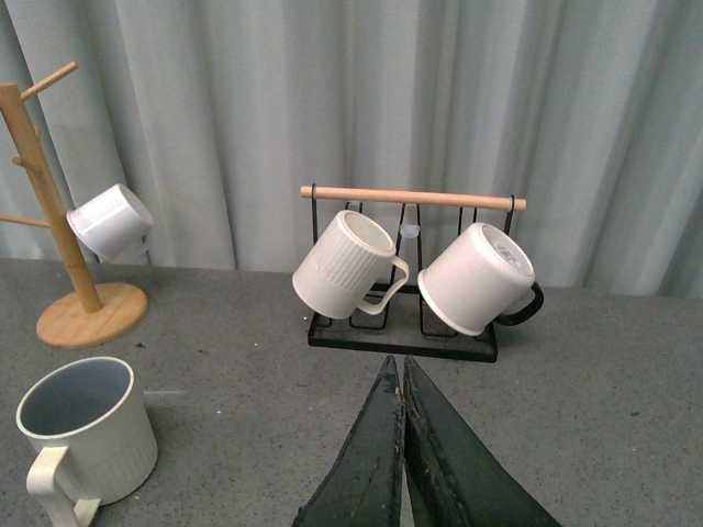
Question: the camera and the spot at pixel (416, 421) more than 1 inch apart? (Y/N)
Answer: Y

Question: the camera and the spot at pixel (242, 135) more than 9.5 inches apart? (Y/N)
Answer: Y

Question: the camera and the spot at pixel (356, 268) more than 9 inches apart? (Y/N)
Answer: Y

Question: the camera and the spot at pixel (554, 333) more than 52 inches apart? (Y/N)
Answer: N

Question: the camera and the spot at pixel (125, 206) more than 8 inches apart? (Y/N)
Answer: Y

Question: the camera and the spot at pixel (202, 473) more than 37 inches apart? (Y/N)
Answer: N

